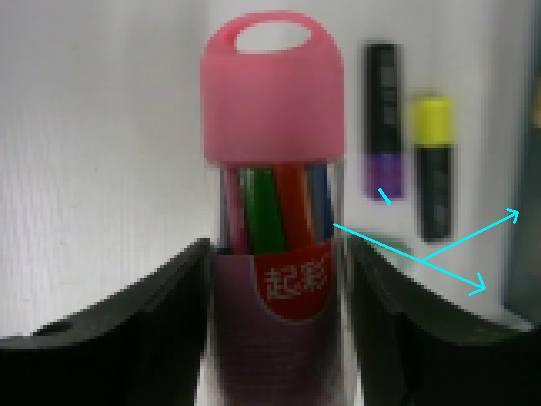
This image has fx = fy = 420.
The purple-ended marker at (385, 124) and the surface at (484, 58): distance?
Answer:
0.10 m
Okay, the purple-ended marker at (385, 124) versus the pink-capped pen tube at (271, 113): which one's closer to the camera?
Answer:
the pink-capped pen tube
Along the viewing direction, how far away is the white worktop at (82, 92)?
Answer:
0.25 m
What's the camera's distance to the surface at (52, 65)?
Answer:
0.25 m
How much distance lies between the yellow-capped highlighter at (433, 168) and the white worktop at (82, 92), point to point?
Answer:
0.23 m
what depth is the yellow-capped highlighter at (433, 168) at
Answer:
0.29 m
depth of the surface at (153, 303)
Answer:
0.09 m
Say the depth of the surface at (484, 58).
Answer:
0.30 m
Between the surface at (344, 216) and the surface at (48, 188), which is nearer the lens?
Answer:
the surface at (48, 188)
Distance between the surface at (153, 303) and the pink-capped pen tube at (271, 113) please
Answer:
0.06 m
